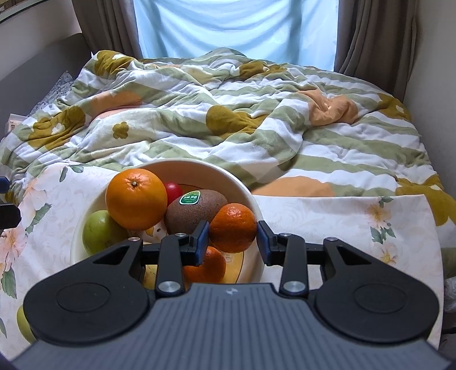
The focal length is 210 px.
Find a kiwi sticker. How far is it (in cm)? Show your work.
Position in the image: (190, 198)
Opposite edges: (180, 198), (200, 197)
Span in the image = √((200 − 180)² + (198 − 197)²) = 20 px
Real span ≈ 1.8 cm
Depth = focal length × real span / span in the image = 210 × 1.8 / 20 = 18.9 cm
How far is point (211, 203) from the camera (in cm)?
18.2
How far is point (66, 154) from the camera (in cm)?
62.2
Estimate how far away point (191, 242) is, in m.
0.102
